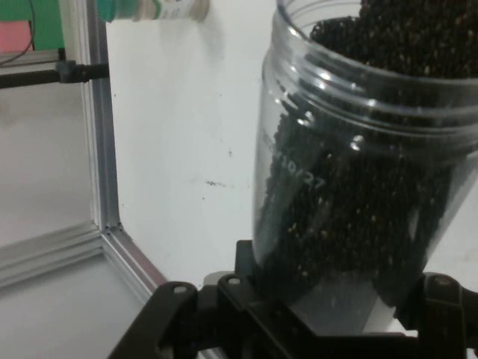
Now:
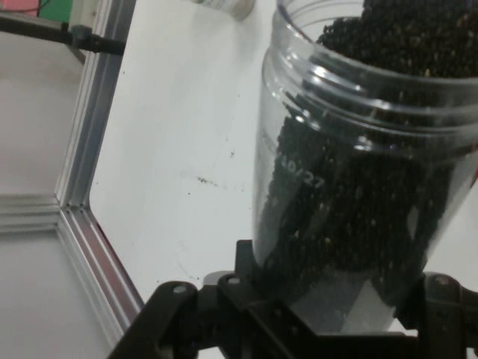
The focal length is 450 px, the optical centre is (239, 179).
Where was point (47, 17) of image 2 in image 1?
[43, 48]
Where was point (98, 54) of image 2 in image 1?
[91, 81]
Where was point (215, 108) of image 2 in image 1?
[203, 112]
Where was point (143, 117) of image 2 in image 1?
[144, 134]
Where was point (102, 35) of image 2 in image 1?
[88, 62]
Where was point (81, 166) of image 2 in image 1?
[108, 189]
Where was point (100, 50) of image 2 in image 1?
[89, 78]
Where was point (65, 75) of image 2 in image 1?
[74, 100]
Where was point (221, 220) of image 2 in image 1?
[238, 217]
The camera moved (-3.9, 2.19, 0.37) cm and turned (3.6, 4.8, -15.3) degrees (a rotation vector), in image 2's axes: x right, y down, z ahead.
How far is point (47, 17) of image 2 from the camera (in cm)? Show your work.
Same point in image 1: (43, 48)
Lens distortion: small
With the camera's turn undone = (43, 48) rotated by (-3.6, -4.8, 15.3) degrees = (41, 21)
Shift in x = 41 - 47 = -6 px, too small to triangulate
Depth by eye ≈ 240.4 cm
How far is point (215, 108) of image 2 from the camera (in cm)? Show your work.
Same point in image 1: (203, 112)
Lens distortion: small
With the camera's turn undone = (203, 112) rotated by (-3.6, -4.8, 15.3) degrees = (181, 128)
Shift in x = 181 - 215 = -34 px
Pixels from centre = 181 - 239 = -58 px
Depth = (focal length × move right - pixels from centre × move ahead) / shift = (450 × (-3.9) - (-58) × 0.37) / (-34) = (-1755 - (-21.46)) / (-34) = -1733.54 / (-34) = 51.0 cm
